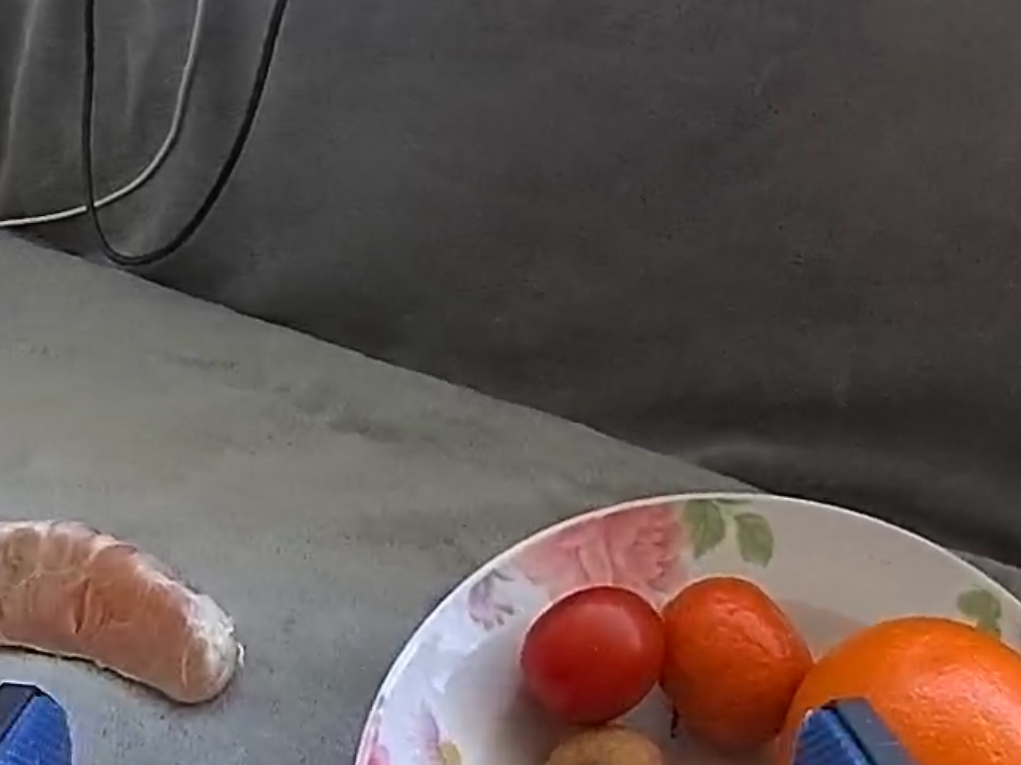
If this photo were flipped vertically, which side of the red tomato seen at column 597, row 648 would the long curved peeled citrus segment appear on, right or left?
left

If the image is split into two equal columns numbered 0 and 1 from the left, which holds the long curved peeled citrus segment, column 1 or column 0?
column 0

